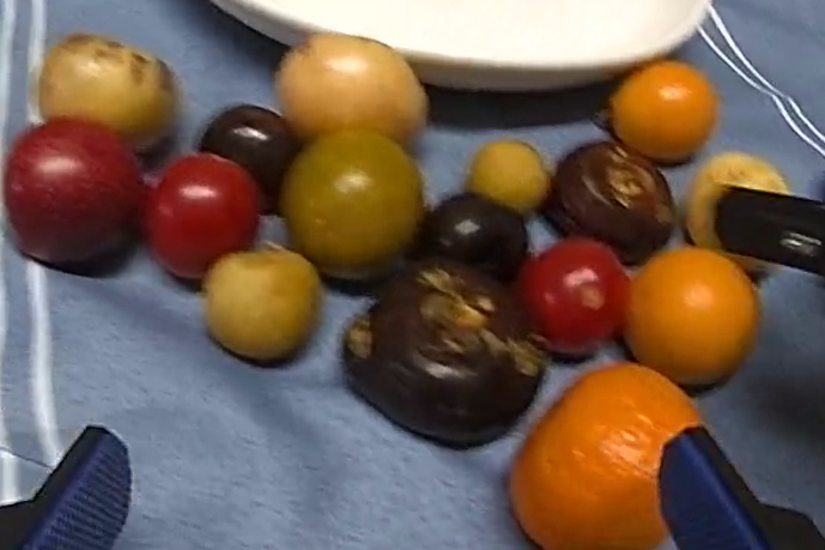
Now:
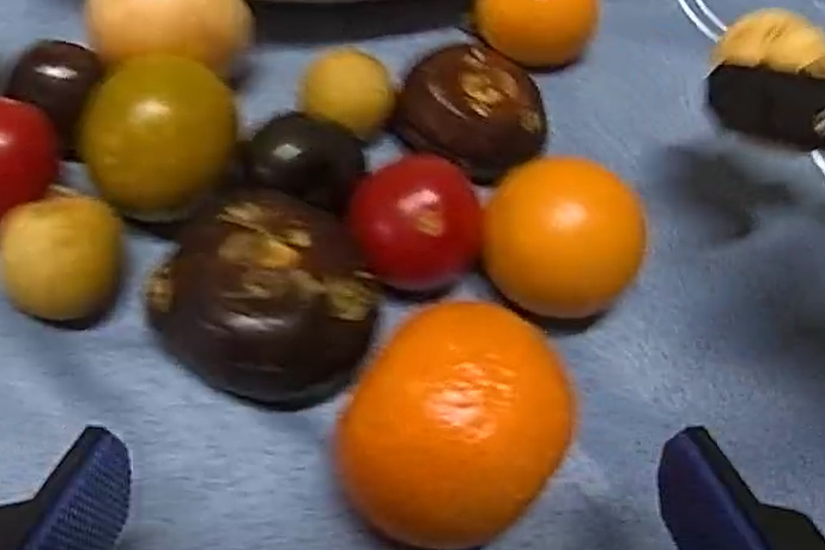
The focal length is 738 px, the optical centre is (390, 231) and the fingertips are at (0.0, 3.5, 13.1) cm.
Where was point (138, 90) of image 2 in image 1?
[342, 162]
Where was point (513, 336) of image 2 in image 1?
[666, 392]
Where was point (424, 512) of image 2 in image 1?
[588, 536]
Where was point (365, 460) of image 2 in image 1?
[540, 491]
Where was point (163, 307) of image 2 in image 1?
[363, 354]
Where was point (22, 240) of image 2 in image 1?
[236, 286]
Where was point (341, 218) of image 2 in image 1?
[510, 287]
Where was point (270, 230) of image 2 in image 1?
[460, 294]
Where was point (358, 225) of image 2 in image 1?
[528, 295]
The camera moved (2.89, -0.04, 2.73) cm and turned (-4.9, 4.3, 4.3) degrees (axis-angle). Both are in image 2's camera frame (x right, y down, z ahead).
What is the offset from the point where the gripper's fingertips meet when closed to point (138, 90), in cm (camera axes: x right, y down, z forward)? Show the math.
Match in image 1: (342, 162)
Lens distortion: too large to triangulate
Depth by eye: about 15.5 cm
Right of the camera: about -5.6 cm
Down from the camera: about -3.1 cm
Offset = (right, down, depth) - fingertips = (-5.6, -3.1, 15.5) - (0.0, 3.5, 13.1) = (-5.6, -6.6, 2.4) cm
Between the fingers? no
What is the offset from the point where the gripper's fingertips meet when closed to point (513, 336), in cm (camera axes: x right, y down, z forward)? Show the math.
Match in image 1: (666, 392)
Lens distortion: too large to triangulate
Depth by eye: about 12.6 cm
Right of the camera = (x - centre x) * depth / focal length = (513 - 390) * 12.6 / 738 = 2.1 cm
Down from the camera = (y - centre y) * depth / focal length = (336 - 231) * 12.6 / 738 = 1.8 cm
Offset = (right, down, depth) - fingertips = (2.1, 1.8, 12.6) - (0.0, 3.5, 13.1) = (2.1, -1.7, -0.5) cm
Between the fingers? maybe
